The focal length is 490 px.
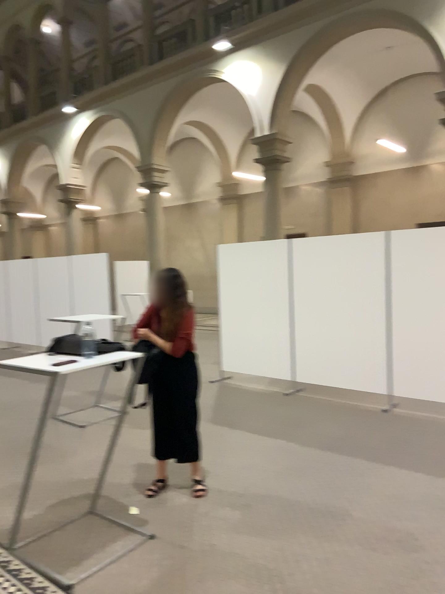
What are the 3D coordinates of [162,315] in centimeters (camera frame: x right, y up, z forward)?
(-41, -17, 340)

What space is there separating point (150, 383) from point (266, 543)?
1.23 m

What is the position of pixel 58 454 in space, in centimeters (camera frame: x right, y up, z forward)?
(-139, -139, 420)

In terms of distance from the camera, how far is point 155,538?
9.45 ft

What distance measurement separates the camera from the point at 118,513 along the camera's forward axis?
125 inches

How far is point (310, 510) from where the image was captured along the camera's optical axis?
10.4ft

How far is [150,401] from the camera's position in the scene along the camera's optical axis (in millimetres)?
3469

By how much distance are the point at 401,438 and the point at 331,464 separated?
2.93 ft

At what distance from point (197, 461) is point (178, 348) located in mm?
876

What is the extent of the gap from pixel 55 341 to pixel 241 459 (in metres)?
1.86

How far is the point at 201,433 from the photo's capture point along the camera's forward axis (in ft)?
15.2

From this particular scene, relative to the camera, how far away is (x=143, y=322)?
11.5 feet

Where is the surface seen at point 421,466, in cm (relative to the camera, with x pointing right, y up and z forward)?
(154, -135, 380)

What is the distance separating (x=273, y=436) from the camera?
451cm

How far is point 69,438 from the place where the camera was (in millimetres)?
4586

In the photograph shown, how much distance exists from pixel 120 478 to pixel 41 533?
0.83 metres

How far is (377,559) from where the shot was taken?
2633 mm
